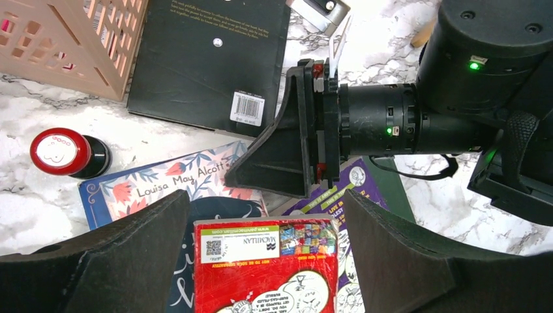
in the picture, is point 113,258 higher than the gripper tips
No.
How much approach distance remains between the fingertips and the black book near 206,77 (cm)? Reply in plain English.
Projected onto the approach axis, the distance from the fingertips to the black book near 206,77 comes to 17.7 cm.
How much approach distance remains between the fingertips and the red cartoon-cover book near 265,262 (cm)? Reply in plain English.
Projected onto the approach axis, the distance from the fingertips to the red cartoon-cover book near 265,262 comes to 0.8 cm.
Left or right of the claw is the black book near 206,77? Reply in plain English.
To reach the black book near 206,77, the hand has to go left.
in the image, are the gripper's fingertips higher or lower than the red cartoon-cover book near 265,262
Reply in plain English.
The gripper's fingertips are higher in the image.
